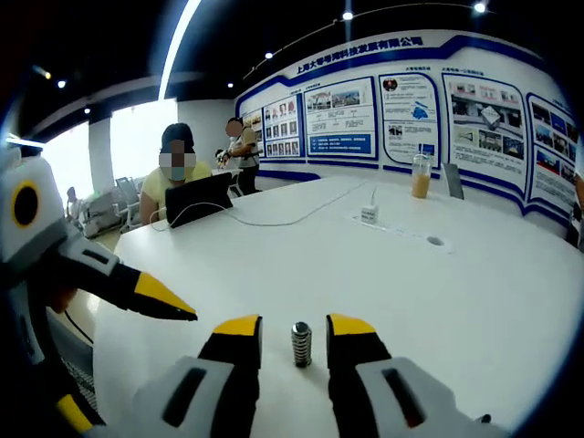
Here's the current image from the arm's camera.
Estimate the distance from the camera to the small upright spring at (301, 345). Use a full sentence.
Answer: Measured from the camera, the small upright spring at (301, 345) is 0.4 feet away.
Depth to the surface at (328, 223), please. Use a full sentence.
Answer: From the viewpoint of this photo, the surface at (328, 223) is 1.5 feet away.
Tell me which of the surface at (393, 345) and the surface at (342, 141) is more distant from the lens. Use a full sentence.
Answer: Of the two, the surface at (393, 345) and the surface at (342, 141), the farther is the surface at (342, 141).
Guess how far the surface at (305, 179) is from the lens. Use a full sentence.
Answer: Relative to the camera, the surface at (305, 179) sits at a depth of 10.2 feet.
